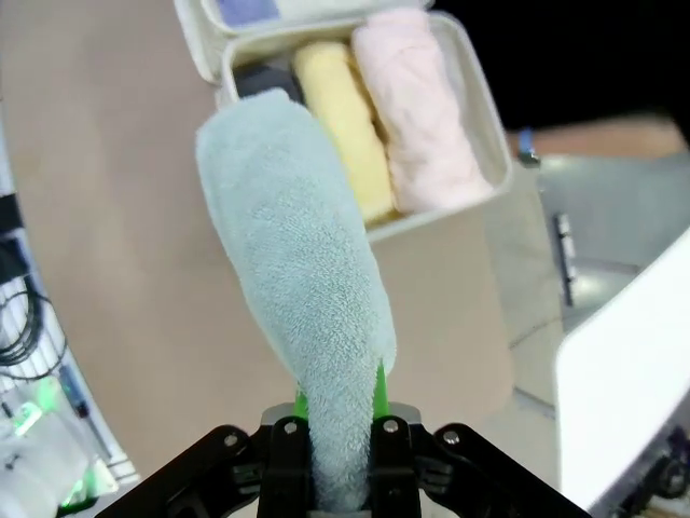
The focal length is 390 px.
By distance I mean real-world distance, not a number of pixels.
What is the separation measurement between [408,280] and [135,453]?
1.465ft

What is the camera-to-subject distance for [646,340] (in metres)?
0.80

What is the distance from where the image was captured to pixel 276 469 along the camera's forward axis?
0.09 metres

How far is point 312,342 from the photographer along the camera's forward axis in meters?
0.12

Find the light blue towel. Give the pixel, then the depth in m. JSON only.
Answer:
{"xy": [303, 271], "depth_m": 0.132}

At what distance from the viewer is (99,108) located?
0.38 m

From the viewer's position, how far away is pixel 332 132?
40.7 cm

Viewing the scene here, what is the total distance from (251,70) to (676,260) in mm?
1167

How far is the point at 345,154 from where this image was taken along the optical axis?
1.341 ft

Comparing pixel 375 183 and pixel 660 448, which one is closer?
pixel 375 183

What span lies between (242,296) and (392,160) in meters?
0.24

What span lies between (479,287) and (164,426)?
1.608 feet

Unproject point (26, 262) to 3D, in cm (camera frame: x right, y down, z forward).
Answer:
(-51.2, -0.9, 47.9)

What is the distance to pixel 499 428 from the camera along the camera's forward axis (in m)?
1.84

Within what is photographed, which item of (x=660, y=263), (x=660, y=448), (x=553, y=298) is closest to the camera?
(x=660, y=263)

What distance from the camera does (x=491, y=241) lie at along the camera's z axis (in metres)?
1.69

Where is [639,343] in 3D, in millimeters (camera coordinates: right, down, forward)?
(757, 194, 789)

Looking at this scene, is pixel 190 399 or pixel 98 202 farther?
pixel 190 399
